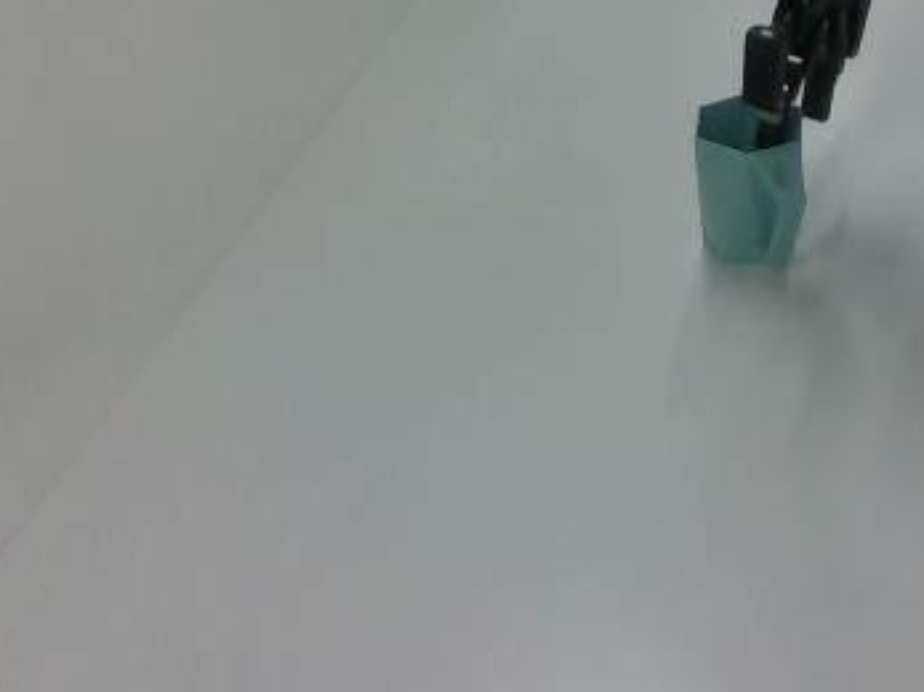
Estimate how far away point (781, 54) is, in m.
1.097
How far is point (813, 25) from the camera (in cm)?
111.9
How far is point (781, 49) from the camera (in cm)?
109.4
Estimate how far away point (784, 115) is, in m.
1.148
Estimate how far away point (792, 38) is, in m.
1.124
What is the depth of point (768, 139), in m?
1.157
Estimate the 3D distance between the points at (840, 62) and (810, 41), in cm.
6.9
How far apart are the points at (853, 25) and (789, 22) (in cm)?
9.8
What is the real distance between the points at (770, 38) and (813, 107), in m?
0.134
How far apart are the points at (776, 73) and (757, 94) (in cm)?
2.7
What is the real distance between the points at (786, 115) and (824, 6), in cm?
8.0
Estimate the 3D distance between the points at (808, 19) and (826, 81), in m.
0.090
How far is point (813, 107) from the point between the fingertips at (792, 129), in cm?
3.1
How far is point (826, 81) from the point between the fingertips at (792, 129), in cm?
4.3
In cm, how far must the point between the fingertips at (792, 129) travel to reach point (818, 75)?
4.4
